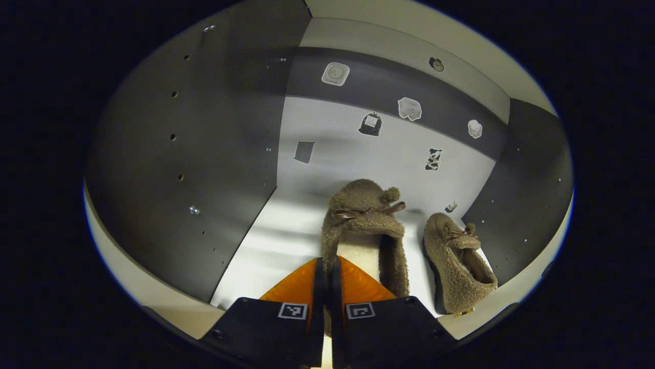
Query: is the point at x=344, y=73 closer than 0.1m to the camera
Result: No.
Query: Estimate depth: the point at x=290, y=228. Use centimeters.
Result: 28.4cm.
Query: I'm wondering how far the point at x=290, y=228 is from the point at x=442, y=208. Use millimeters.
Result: 390mm.
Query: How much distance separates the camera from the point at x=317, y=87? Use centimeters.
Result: 25.3cm.
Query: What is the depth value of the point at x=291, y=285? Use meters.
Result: 0.079m.
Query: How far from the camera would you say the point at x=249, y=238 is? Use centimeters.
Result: 24.8cm.
